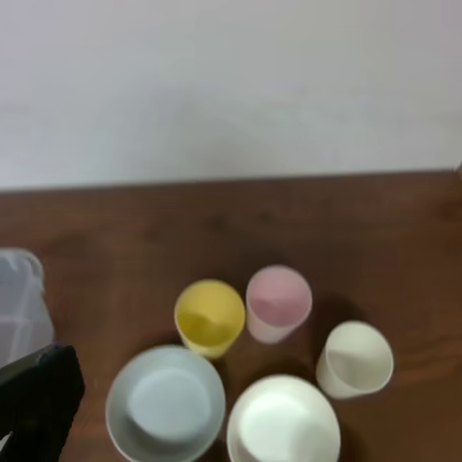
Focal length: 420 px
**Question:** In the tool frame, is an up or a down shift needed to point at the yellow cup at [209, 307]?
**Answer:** In the end effector's frame, pointing straight at the yellow cup at [209, 307] requires the gripper to move down.

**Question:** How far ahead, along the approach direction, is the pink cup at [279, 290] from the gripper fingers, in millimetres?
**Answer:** Still 354 millimetres.

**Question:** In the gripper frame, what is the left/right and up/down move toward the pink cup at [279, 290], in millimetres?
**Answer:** To line the gripper up with the pink cup at [279, 290] in its own frame, it should move 4 millimetres to the right and 204 millimetres down.

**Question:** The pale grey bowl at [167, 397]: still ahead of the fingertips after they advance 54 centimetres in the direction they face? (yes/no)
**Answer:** no

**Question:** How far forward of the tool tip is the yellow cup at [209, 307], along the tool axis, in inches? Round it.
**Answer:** 13 inches or so.

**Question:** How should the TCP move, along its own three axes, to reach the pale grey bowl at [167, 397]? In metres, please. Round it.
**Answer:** In the end effector's own frame, reaching the pale grey bowl at [167, 397] takes a move of 0.12 metres to the left, 0.30 metres down and 0.28 metres forward.

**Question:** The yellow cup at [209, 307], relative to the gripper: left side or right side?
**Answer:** Left, that's it.

